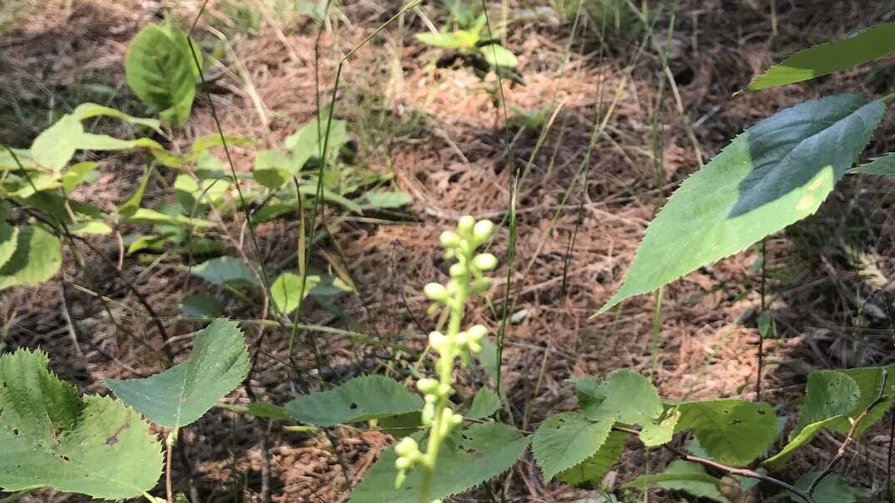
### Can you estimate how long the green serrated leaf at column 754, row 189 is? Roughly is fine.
13 cm end to end.

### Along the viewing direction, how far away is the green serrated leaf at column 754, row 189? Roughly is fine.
Its depth is about 45 cm.

